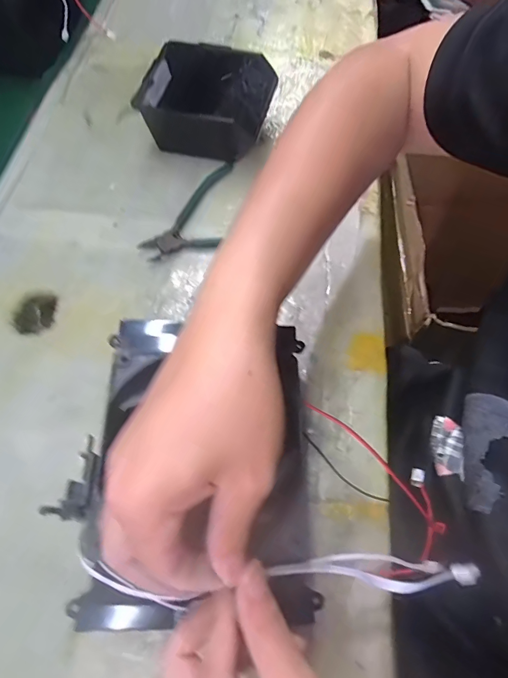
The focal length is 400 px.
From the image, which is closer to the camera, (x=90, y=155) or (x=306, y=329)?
(x=306, y=329)

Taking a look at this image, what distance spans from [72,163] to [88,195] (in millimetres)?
44

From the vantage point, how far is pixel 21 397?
34.4 centimetres

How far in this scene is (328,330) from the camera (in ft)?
1.191

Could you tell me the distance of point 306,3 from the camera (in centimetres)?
61.7

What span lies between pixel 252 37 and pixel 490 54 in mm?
457

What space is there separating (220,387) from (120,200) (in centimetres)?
35.1

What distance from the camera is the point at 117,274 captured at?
15.45 inches

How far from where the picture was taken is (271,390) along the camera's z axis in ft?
0.565

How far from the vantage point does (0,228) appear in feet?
1.356

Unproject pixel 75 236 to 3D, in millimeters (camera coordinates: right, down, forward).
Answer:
(-183, -105, 415)

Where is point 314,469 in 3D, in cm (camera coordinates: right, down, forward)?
(4.7, 10.1, 31.3)

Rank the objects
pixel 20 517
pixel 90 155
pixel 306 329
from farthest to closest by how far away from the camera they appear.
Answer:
pixel 90 155 → pixel 306 329 → pixel 20 517

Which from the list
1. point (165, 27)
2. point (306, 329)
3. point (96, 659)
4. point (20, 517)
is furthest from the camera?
point (165, 27)

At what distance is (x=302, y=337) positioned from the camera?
0.369 m

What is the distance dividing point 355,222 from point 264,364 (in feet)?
0.989

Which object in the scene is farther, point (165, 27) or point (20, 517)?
point (165, 27)

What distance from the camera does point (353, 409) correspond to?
0.335 m

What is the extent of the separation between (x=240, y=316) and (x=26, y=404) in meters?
0.261

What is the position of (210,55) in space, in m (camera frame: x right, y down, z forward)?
(-0.049, -0.315, 0.449)

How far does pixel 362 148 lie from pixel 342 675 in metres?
0.323

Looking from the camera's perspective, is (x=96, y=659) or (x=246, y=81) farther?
(x=246, y=81)

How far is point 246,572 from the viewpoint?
200 millimetres
